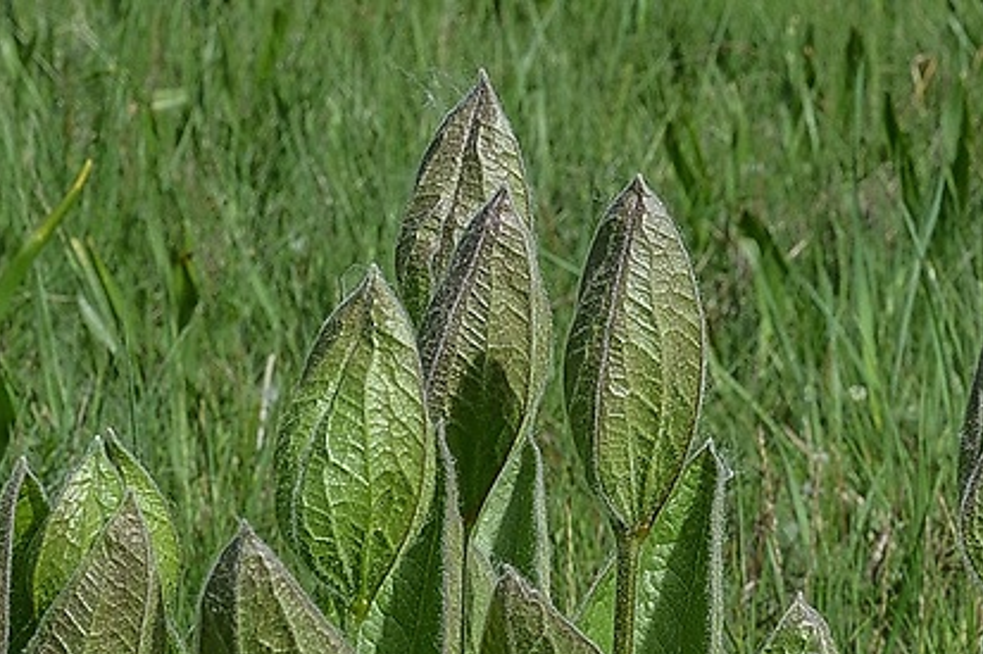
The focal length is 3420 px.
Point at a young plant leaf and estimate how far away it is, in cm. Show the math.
Location: (636, 357)
Endpoints: (627, 533), (641, 181)
Span in pixels = √((641 − 627)² + (533 − 181)²) = 352 px
True span ≈ 5.2 cm
Distance from the camera = focal length × true span ÷ span in pixels = 3420 × 5.2 ÷ 352 = 50.5 cm
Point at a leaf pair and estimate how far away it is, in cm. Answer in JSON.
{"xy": [74, 624], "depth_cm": 47.4}
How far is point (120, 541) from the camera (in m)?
0.471
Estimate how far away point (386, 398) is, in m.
0.482
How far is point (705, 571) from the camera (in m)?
0.531
